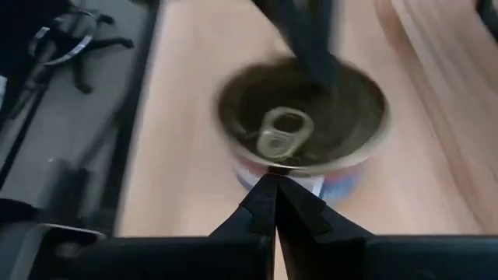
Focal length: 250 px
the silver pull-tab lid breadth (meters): 0.022
